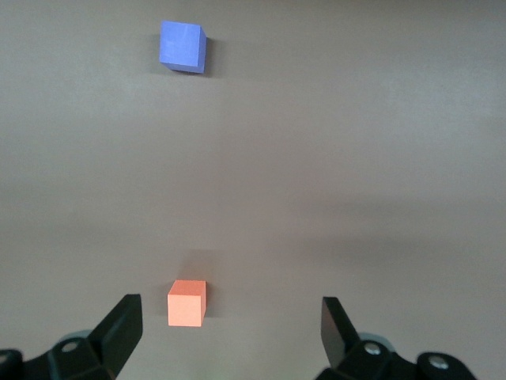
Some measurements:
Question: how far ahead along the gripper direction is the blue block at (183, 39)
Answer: 0.333m.

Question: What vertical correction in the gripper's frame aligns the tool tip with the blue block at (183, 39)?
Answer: Up by 0.254m.

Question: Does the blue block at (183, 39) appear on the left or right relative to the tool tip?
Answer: Left.

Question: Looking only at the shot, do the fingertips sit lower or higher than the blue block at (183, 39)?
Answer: Lower.

